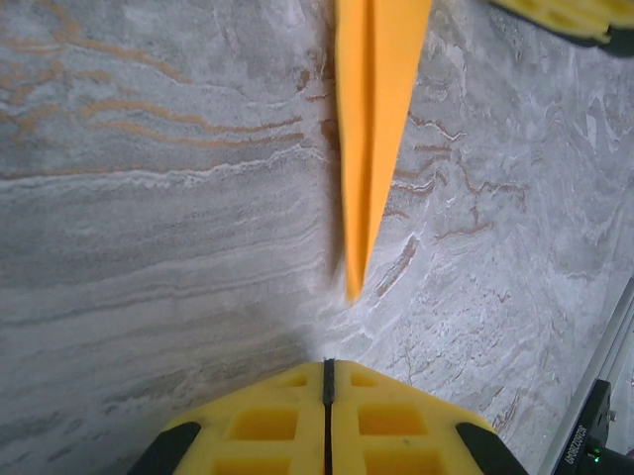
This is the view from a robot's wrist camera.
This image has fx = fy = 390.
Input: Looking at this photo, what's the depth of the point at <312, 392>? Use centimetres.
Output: Roughly 7.3 centimetres from the viewpoint.
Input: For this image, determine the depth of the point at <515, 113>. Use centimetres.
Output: 17.2 centimetres or so.
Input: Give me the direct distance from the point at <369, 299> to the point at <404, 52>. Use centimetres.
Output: 6.6 centimetres
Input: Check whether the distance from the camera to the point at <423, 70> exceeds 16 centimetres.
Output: No.
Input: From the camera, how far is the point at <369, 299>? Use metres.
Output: About 0.110 metres.
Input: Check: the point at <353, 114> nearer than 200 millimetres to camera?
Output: Yes.
